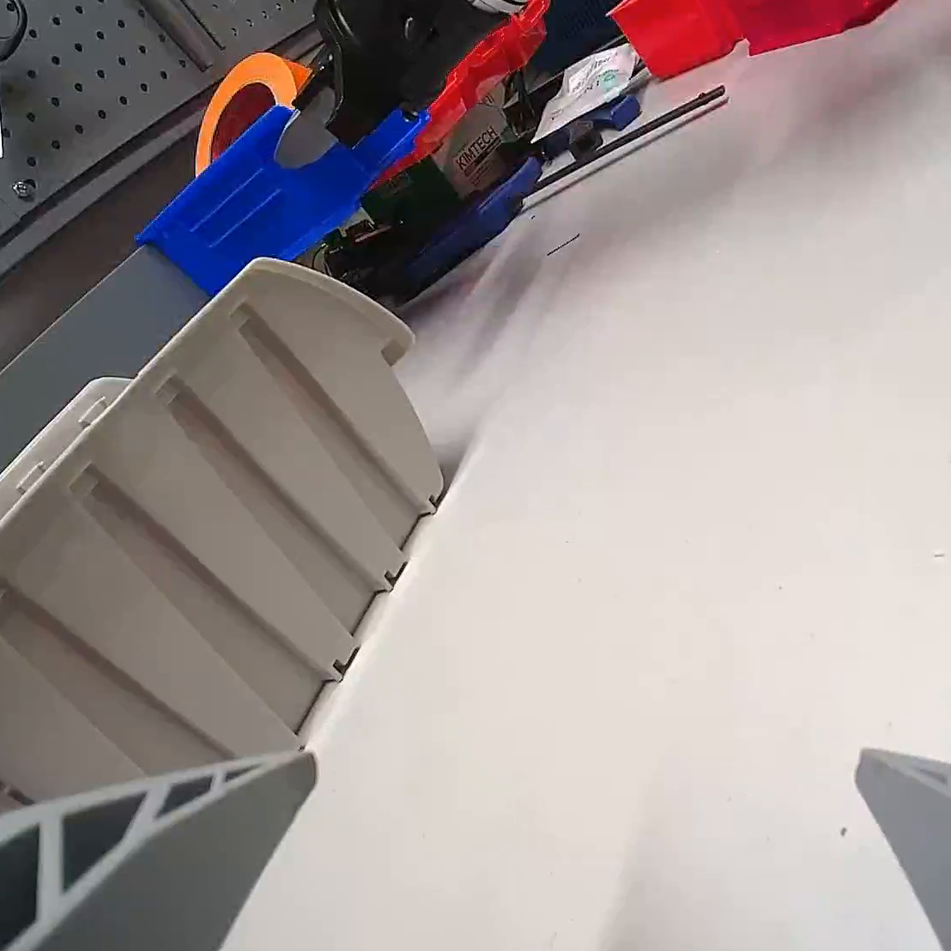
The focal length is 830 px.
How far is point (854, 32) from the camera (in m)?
0.528
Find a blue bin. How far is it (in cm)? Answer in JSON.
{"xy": [251, 207], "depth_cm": 51.4}
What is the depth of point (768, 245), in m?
0.365
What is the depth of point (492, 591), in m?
0.292
